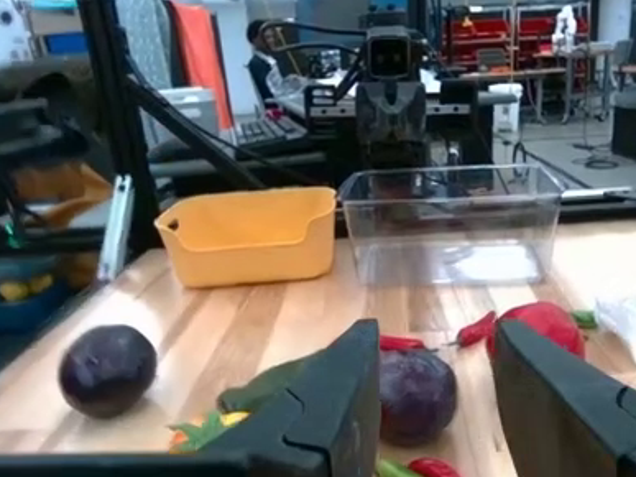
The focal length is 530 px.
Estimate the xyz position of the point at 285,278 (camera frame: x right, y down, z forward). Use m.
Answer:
(-0.034, 0.045, 0.601)

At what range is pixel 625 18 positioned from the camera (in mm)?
4277

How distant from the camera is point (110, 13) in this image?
734 millimetres

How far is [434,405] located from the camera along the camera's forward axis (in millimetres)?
315

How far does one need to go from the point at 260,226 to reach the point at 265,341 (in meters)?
0.289

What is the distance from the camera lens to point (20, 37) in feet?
12.647

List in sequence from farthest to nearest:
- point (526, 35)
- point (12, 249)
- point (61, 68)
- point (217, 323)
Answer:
point (526, 35) > point (61, 68) > point (12, 249) > point (217, 323)

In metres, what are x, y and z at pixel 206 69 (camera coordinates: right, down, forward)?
(-0.672, -1.035, 3.427)

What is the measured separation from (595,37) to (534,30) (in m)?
0.533

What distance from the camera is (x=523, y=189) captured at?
61.7cm

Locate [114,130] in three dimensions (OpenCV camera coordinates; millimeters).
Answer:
(-274, -146, 773)

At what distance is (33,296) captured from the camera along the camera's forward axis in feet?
4.437

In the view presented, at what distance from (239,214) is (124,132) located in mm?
199

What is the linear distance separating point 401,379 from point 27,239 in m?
0.799

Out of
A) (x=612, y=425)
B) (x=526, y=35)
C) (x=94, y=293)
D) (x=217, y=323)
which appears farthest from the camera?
(x=526, y=35)

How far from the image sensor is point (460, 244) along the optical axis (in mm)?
556

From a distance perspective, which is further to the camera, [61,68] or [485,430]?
[61,68]

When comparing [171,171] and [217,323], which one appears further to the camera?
[171,171]

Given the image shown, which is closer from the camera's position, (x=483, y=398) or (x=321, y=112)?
(x=483, y=398)

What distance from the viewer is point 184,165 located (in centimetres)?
101.4

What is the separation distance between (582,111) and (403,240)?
15.623 ft

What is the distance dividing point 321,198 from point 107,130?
0.311m

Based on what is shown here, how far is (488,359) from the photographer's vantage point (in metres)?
0.394
